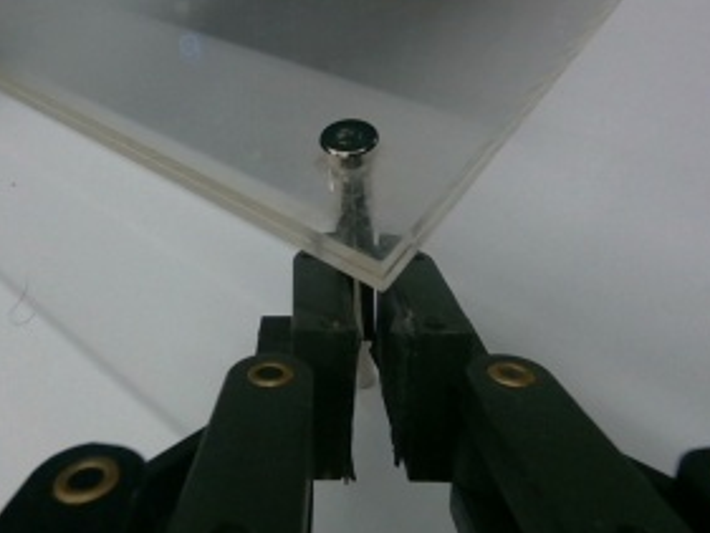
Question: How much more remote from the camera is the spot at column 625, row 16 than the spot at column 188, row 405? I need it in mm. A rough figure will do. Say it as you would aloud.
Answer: forty-five millimetres

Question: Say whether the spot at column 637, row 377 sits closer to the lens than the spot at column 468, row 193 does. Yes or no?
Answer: yes

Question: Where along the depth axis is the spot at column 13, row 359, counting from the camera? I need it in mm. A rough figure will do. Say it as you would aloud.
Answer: one hundred forty-six millimetres

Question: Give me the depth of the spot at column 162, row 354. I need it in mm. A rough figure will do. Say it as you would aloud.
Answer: one hundred forty millimetres

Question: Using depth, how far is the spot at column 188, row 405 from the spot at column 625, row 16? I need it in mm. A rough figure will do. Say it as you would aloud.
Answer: one hundred seventy-three millimetres

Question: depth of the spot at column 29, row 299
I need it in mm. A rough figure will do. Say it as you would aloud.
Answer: one hundred fifty-six millimetres

